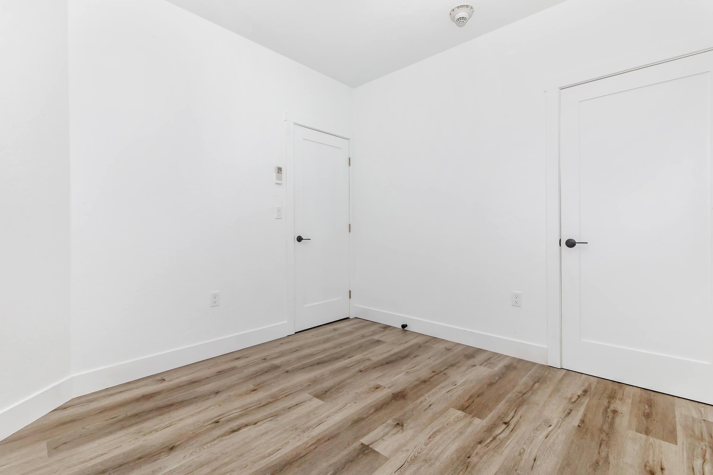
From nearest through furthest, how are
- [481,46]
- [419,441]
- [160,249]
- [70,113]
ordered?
[419,441] < [70,113] < [160,249] < [481,46]

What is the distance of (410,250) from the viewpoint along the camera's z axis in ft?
11.5

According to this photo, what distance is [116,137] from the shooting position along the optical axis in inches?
90.3

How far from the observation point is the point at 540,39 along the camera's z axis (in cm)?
262

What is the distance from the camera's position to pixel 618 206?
230 cm

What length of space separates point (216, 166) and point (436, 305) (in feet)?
7.72

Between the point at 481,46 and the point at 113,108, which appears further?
the point at 481,46

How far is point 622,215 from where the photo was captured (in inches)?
90.3

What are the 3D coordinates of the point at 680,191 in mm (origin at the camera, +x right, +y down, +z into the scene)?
(2007, -285, 2100)

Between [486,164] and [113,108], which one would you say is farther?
[486,164]

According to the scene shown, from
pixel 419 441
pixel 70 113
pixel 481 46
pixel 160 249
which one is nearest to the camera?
pixel 419 441

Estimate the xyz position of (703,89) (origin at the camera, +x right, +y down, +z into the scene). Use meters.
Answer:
(2.08, -0.89, 2.03)

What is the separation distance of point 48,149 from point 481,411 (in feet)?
9.56

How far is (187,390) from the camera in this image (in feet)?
7.25

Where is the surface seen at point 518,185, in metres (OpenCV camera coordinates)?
(1.31, -0.42, 2.74)

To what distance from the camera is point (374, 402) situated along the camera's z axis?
2.04 m

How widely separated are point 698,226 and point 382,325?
8.67ft

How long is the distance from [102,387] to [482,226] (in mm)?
3058

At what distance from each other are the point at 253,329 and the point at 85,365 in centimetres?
121

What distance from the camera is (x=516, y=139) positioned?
2.75 meters

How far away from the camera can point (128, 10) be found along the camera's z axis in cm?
234

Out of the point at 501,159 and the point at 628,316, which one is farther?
the point at 501,159

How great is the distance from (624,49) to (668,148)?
738mm
